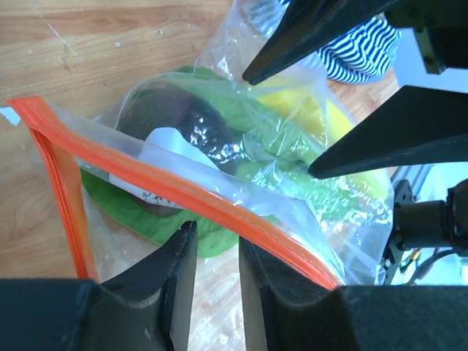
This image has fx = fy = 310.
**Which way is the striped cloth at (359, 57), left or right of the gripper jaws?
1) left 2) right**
2

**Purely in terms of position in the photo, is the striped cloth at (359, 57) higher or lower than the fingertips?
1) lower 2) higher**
2

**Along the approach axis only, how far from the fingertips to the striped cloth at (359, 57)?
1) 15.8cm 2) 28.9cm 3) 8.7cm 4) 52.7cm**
2

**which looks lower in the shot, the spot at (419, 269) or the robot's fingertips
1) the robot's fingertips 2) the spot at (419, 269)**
2

